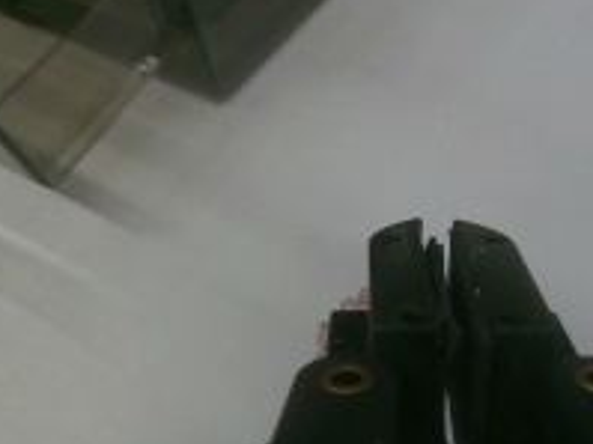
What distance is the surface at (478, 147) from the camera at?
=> 9.0 in
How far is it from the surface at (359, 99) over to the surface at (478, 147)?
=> 2.0 in
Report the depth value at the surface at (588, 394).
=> 2.5 in
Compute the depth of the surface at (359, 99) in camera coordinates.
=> 9.8 in
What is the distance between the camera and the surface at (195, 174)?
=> 9.4 in
